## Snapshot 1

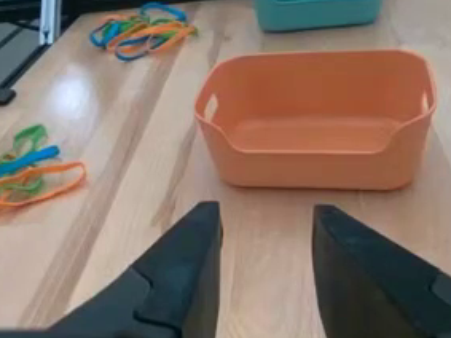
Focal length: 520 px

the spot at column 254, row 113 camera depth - 42.0 cm.
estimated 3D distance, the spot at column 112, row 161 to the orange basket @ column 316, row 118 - 16.6 cm.
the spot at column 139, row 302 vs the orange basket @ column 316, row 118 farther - The orange basket @ column 316, row 118.
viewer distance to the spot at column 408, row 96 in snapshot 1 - 37.0 cm.
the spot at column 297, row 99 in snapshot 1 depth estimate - 40.6 cm.
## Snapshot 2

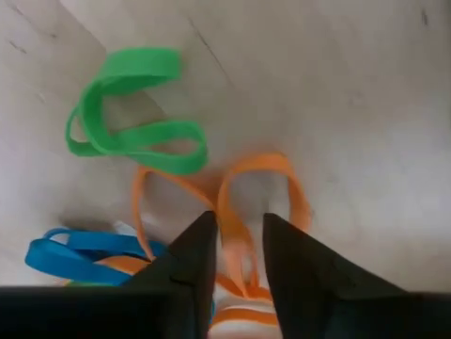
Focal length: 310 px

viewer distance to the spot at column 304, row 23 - 7.1 cm.
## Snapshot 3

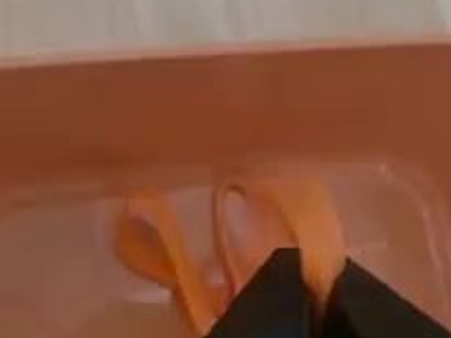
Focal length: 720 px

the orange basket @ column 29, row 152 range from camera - 16.5 cm.
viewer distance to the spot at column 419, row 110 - 17.1 cm.
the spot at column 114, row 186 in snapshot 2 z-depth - 10.0 cm.
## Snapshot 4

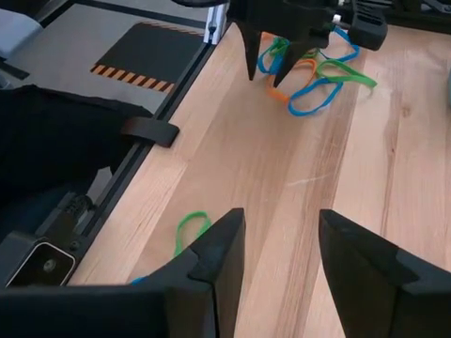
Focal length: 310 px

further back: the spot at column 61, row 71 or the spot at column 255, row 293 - The spot at column 61, row 71.
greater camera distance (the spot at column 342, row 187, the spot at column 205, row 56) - The spot at column 205, row 56.
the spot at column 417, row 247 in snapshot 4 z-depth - 23.2 cm.
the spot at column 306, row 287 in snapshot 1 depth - 28.5 cm.
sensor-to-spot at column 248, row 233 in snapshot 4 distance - 25.3 cm.
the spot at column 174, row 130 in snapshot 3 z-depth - 16.6 cm.
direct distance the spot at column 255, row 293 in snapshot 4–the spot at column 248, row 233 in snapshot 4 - 4.8 cm.
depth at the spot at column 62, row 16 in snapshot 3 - 20.0 cm.
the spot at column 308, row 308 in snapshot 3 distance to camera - 8.6 cm.
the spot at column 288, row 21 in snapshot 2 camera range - 7.1 cm.
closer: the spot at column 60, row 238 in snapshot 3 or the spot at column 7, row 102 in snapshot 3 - The spot at column 7, row 102 in snapshot 3.
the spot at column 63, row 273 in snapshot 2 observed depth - 9.4 cm.
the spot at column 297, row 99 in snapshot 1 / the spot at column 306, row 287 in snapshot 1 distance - 17.0 cm.
